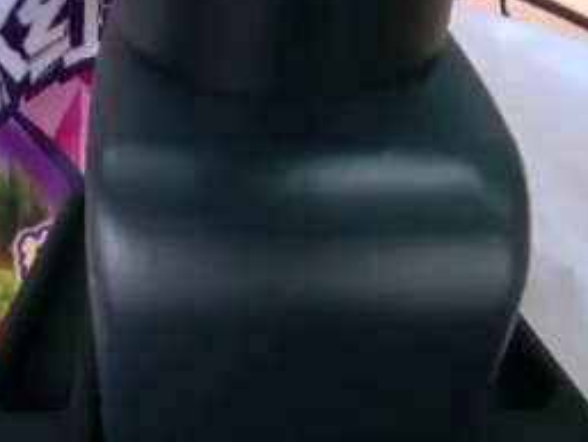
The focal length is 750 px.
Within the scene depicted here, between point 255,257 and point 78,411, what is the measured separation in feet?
0.106

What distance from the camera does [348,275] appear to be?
0.062m

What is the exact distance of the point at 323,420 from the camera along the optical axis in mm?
71

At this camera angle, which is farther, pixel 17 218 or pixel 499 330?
pixel 17 218

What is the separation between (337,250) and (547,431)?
38mm

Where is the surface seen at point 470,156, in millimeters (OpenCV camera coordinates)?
(14, -5, 64)

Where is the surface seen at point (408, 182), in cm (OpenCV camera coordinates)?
(0.9, -0.3, 6.2)

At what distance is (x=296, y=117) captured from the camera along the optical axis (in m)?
0.064

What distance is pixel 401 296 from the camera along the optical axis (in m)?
0.063

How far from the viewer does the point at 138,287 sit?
0.199 ft

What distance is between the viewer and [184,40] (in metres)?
0.065

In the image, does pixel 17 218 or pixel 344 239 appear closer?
pixel 344 239

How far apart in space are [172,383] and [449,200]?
0.094ft

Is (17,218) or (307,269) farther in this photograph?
(17,218)

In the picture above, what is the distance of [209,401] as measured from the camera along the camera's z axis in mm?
68

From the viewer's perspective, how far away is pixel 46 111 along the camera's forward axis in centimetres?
12.1

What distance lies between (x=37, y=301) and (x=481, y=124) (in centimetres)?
5.6

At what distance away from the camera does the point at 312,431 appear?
0.235 ft

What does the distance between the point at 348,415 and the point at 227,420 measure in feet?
0.037

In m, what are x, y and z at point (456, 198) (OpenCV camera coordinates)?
(0.013, -0.002, 0.063)
